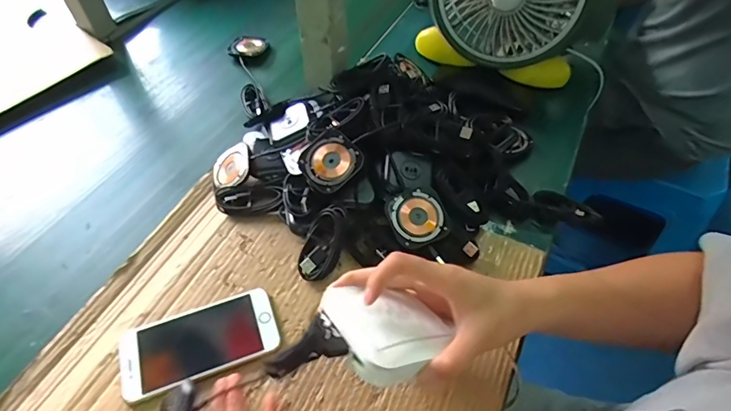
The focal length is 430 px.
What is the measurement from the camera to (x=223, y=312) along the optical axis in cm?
41.5

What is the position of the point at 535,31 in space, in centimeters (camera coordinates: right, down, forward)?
(24.0, -24.6, 61.1)

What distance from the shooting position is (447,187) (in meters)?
0.470

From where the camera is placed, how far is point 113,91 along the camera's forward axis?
668mm

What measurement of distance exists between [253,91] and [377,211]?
29.3 cm

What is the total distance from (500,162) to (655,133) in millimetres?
448

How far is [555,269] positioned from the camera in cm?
115.0

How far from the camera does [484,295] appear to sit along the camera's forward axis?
13.03 inches

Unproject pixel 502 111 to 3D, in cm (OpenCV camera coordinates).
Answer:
(17.9, -12.2, 56.5)

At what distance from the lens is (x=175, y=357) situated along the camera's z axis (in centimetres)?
38.5

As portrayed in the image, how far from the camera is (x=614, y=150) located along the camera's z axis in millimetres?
841

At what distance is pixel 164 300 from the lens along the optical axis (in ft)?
1.396

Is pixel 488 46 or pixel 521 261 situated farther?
pixel 488 46

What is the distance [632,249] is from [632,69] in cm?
45.8

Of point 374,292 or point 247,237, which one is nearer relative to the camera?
point 374,292

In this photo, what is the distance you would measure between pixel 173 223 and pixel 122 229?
63 mm

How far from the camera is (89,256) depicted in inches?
18.58

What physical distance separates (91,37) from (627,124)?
0.979 metres

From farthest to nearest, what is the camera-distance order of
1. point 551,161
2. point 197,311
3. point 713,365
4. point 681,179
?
point 681,179 > point 551,161 > point 197,311 > point 713,365

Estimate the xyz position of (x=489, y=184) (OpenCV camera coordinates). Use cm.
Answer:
(14.5, -2.5, 50.8)

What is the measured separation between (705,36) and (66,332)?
97.5 cm

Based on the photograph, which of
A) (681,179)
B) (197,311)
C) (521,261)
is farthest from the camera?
(681,179)

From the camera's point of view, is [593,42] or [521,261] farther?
[593,42]
